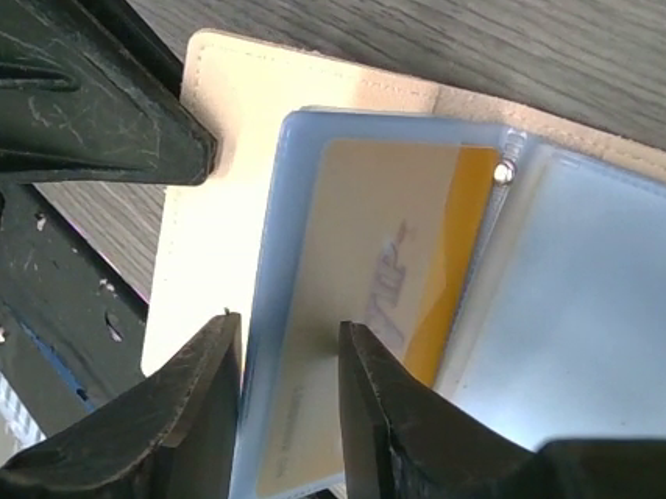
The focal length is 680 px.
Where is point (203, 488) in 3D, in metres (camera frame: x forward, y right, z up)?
(0.097, -0.019, -0.035)

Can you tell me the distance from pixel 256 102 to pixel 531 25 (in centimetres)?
6.6

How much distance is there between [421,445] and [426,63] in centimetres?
12.1

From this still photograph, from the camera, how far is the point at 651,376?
0.149m

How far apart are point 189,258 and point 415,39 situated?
83 millimetres

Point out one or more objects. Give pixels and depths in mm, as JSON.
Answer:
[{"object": "orange card", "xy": [382, 258], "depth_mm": 149}, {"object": "light blue card", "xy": [630, 287], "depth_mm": 149}]

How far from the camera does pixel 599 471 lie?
0.034m

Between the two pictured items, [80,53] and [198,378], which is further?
[80,53]

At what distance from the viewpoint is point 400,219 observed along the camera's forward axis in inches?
5.81

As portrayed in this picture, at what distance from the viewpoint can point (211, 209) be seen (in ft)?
0.567

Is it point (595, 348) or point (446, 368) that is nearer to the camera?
point (595, 348)

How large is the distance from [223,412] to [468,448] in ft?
0.184

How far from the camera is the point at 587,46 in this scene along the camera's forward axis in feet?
0.496

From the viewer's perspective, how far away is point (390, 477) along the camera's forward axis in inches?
2.84

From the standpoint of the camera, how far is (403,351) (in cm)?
16.8

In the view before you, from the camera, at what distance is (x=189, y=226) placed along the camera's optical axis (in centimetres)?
17.9

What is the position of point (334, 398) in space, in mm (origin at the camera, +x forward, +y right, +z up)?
(157, 0, -35)

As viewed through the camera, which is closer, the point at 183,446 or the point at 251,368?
the point at 183,446
